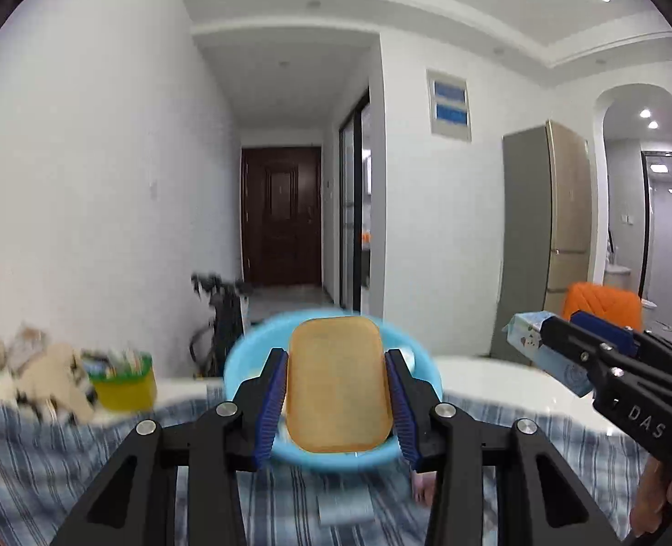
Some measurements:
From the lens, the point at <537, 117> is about 165.6 cm away.
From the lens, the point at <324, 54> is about 173.8 cm away.
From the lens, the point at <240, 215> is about 398.0 cm away.
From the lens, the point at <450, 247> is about 172.7 cm away.
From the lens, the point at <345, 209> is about 306.8 cm away.
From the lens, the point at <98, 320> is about 68.9 cm away.
